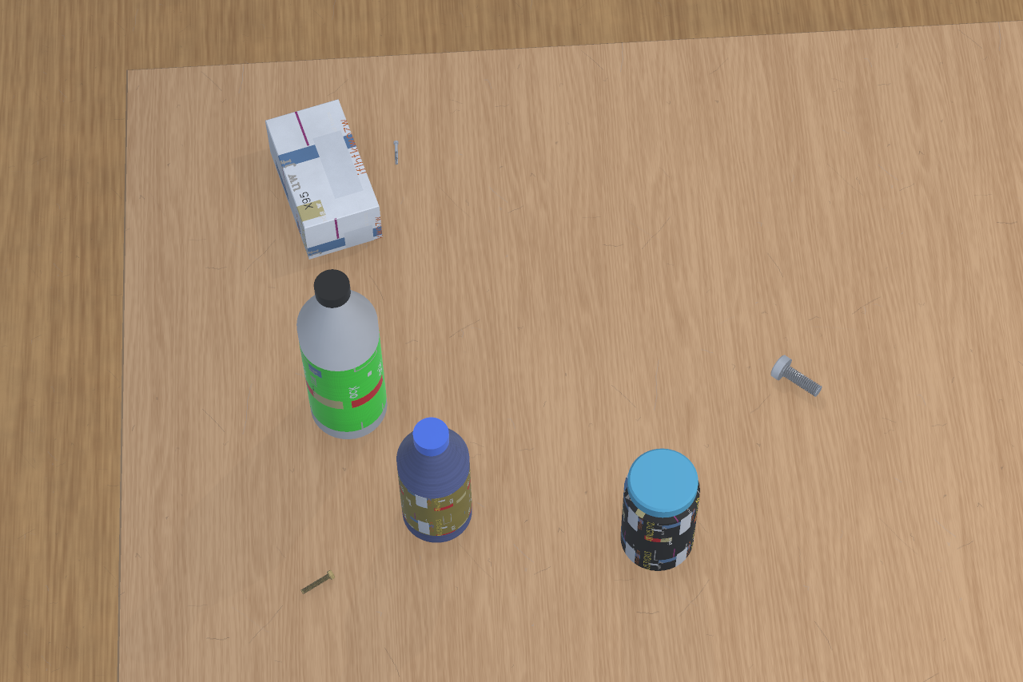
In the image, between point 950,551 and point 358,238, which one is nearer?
point 950,551

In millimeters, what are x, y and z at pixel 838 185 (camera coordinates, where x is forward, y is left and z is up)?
(2384, -311, 148)

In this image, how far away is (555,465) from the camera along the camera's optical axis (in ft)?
7.360

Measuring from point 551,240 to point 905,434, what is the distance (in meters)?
0.378

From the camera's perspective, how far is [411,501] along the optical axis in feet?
7.044

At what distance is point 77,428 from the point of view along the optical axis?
3.260m

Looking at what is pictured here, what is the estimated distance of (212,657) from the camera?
215.8 centimetres

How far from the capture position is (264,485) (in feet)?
7.338

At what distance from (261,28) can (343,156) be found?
127.5cm

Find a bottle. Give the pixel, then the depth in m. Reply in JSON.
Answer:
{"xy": [435, 481], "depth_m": 2.110}

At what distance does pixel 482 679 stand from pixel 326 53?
158.0 centimetres

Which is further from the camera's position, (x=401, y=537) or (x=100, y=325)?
(x=100, y=325)

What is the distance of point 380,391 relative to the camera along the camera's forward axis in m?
2.220

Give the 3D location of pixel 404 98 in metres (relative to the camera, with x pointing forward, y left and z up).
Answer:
(2.436, 0.104, 0.236)

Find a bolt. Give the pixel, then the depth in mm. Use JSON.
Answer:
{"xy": [794, 375], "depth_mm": 2267}

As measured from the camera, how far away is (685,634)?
2.164 metres

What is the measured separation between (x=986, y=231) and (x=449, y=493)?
598mm

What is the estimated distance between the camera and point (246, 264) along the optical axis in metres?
2.347

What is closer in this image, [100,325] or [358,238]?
[358,238]
